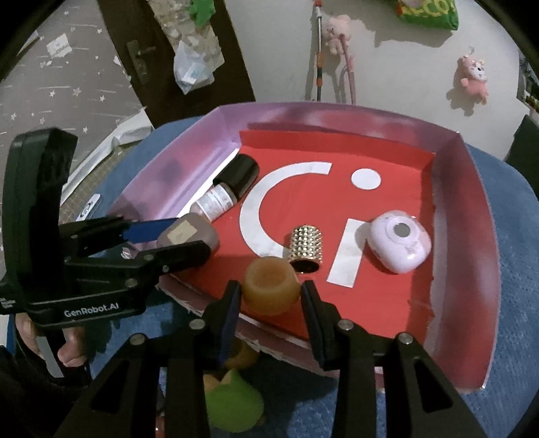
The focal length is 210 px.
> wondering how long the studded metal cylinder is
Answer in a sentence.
My estimate is 3.8 cm.
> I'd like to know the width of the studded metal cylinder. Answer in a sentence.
I'd say 2.6 cm.
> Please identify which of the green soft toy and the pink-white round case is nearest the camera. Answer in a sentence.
The green soft toy is closer.
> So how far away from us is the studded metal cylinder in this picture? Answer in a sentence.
Its depth is about 14.5 cm.
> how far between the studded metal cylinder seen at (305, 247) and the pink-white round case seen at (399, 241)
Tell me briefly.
approx 6.9 cm
